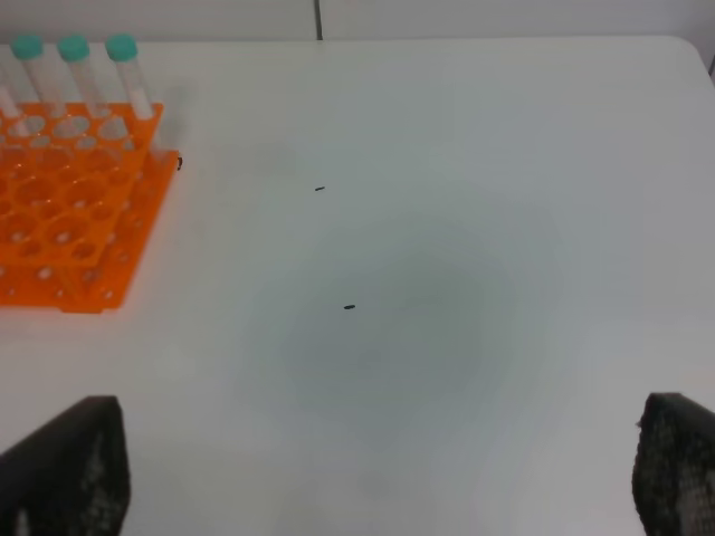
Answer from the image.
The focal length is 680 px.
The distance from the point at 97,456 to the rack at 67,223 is 41 centimetres.
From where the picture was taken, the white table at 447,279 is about 49 centimetres away.
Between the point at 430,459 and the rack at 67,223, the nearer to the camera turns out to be the point at 430,459.
